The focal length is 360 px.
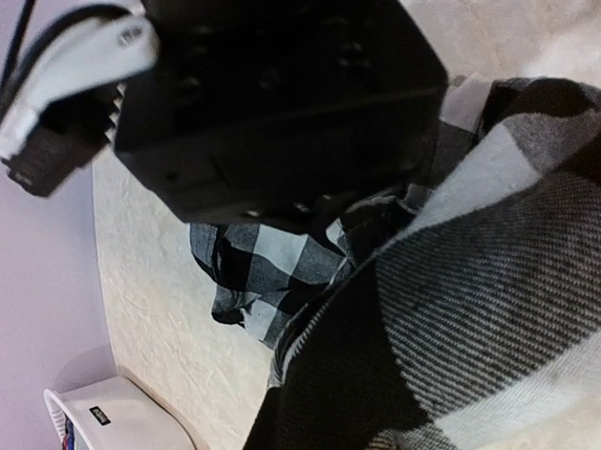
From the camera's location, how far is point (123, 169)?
42.4 centimetres

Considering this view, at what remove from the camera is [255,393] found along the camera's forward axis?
0.346m

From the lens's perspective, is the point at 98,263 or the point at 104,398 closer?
the point at 104,398

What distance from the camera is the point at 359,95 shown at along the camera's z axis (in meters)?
0.062

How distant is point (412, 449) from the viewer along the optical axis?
0.172 feet

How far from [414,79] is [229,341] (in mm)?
341

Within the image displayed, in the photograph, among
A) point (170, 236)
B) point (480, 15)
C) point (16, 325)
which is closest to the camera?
point (480, 15)

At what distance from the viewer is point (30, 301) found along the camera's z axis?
0.444 m

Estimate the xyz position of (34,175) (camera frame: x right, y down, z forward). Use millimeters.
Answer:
(-83, -15, 90)

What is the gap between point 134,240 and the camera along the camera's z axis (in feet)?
1.414

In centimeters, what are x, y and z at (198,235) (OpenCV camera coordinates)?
(-8.4, 0.9, 28.8)

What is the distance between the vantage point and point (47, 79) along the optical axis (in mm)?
66

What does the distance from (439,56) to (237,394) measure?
1.229ft

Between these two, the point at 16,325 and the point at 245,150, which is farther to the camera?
the point at 16,325

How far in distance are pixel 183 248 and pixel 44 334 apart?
347 mm

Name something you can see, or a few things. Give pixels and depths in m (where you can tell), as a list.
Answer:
- basket [127, 433]: 0.398 m
- shirt [493, 287]

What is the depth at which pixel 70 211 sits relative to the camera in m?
0.485

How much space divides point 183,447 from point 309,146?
52.2cm
